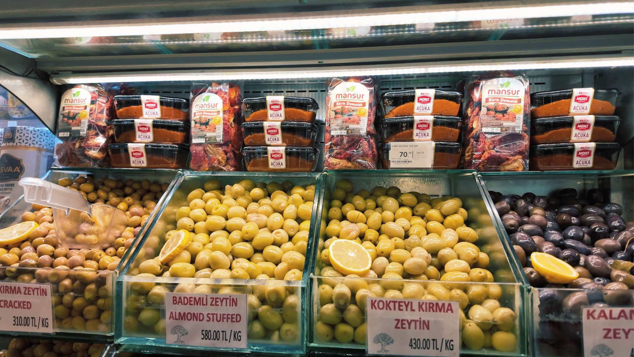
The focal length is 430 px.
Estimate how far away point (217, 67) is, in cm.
81.8
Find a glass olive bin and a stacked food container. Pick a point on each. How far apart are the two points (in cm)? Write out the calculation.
Glass olive bin: pixel (406, 263), depth ≈ 64.4 cm
Stacked food container: pixel (574, 129), depth ≈ 76.7 cm
Difference in the image plane ≈ 39.2 cm
Depth difference = 76.7 − 64.4 = 12.3 cm
Total distance = √(difference in the image plane² + depth difference²) = √(39.2² + 12.3²) = 41.1 cm
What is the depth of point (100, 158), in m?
0.89
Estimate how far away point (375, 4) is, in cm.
55.9
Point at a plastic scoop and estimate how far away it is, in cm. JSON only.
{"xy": [77, 215], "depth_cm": 74.2}
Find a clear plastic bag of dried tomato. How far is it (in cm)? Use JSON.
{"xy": [497, 122], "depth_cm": 78.1}
